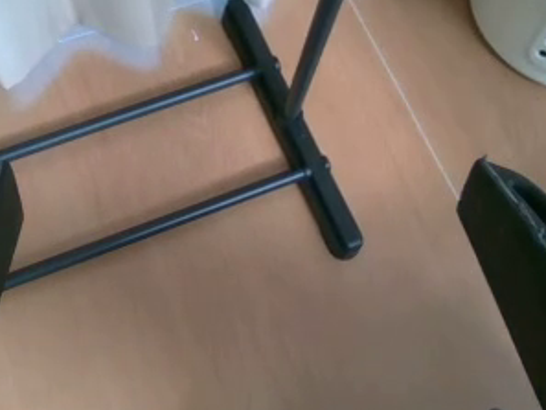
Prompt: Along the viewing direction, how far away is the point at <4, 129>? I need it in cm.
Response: 80.3

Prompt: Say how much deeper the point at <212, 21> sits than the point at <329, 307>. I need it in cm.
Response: 12.1

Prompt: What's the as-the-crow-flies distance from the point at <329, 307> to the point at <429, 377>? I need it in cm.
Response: 14.7

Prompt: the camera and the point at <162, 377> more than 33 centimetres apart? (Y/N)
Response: Y

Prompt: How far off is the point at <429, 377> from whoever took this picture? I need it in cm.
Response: 77.6

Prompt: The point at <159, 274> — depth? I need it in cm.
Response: 76.7

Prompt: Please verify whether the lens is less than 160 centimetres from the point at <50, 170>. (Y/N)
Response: Y

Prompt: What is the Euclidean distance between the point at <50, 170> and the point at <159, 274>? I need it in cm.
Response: 20.8

